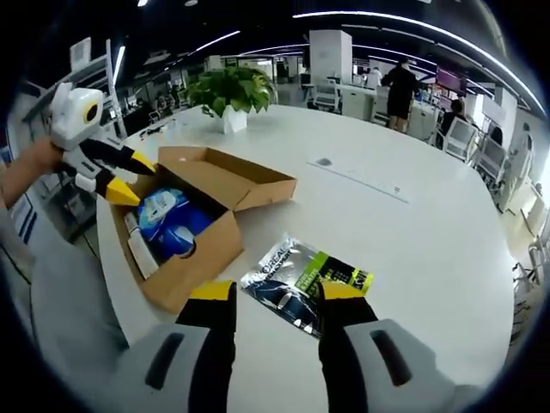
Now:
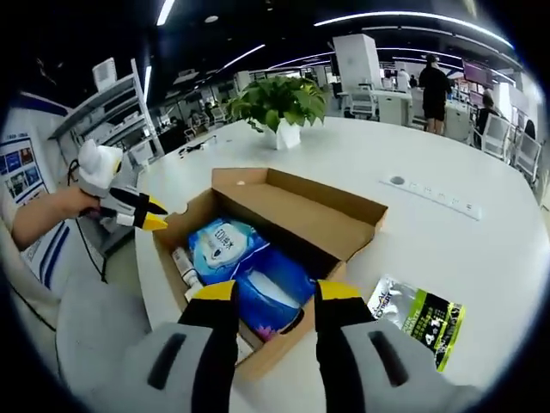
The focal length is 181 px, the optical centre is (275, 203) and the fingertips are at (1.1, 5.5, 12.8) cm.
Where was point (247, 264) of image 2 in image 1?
[172, 217]
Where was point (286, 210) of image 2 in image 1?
[209, 179]
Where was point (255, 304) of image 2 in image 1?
[172, 243]
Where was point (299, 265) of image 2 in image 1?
[209, 218]
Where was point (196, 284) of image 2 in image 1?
[137, 236]
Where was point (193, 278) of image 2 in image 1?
[137, 233]
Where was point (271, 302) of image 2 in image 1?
[182, 241]
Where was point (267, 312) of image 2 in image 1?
[180, 250]
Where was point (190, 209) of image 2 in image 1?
[139, 180]
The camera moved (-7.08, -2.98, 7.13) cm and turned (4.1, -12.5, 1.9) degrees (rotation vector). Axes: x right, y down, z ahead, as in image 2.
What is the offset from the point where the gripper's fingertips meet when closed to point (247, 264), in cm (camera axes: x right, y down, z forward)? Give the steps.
In image 1: (172, 217)
Lens distortion: noticeable, but triangulation still works here
With the camera's turn undone = (172, 217) rotated by (-4.1, 12.5, -1.9) degrees = (219, 231)
Parallax in y = 231 - 264 = -33 px
Pixels from centre = 231 - 203 = 28 px
Depth = (focal length × move down - pixels from centre × move ahead) / parallax = (181 × (-2.98) - 28 × 7.13) / (-33) = (-539.38 - 199.64) / (-33) = -739.02 / (-33) = 22.4 cm
Right of the camera ≈ -3.6 cm
Down from the camera ≈ 7.9 cm
Offset = (right, down, depth) - fingertips = (-3.6, 7.9, 22.4) - (1.1, 5.5, 12.8) = (-4.7, 2.4, 9.6) cm
Would closing now pinch that exact spot? no
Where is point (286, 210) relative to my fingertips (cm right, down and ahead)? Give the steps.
In image 1: (209, 179)
Lens distortion: too large to triangulate
Depth by eye ≈ 28.4 cm
Right of the camera = (x - centre x) × depth / focal length = (286 - 275) × 28.4 / 181 = 1.7 cm
Down from the camera = (y - centre y) × depth / focal length = (210 - 203) × 28.4 / 181 = 1.1 cm
Offset = (right, down, depth) - fingertips = (1.7, 1.1, 28.4) - (1.1, 5.5, 12.8) = (0.6, -4.4, 15.6) cm
Would closing now pinch that exact spot? no
